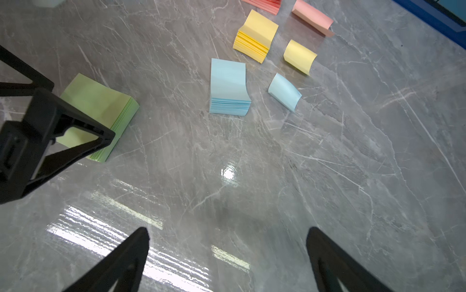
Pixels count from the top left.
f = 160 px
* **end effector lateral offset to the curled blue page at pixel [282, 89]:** 8.2 centimetres to the right
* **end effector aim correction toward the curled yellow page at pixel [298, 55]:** 11.7 centimetres to the right, then 8.7 centimetres up
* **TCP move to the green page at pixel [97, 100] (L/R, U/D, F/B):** 15.7 centimetres to the left, then 4.2 centimetres up, then 13.0 centimetres forward
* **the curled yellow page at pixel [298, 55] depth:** 27.7 centimetres
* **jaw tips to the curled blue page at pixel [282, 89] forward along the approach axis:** 19.9 centimetres
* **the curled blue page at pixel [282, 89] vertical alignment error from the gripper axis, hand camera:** 4.3 centimetres up
